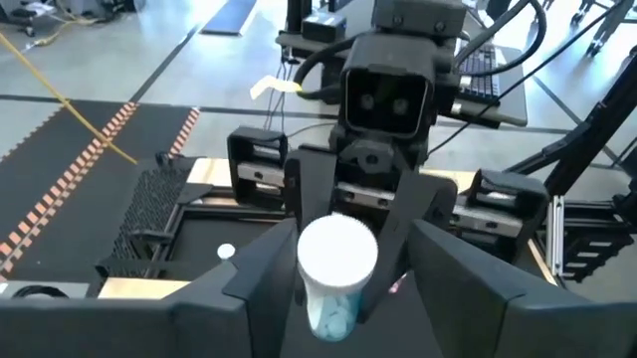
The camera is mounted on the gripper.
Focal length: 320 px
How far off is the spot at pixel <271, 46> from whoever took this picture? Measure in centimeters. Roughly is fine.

Depth: 339 centimeters.

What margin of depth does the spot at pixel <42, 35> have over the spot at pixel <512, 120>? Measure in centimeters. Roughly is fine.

Estimated 228 centimeters.

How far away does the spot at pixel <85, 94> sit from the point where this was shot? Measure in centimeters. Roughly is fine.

Close to 250 centimeters.

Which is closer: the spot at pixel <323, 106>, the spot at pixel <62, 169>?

The spot at pixel <62, 169> is nearer the lens.

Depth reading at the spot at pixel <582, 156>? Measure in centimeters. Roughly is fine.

56 centimeters or so.

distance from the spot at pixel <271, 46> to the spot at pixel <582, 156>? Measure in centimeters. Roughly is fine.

I'd say 331 centimeters.

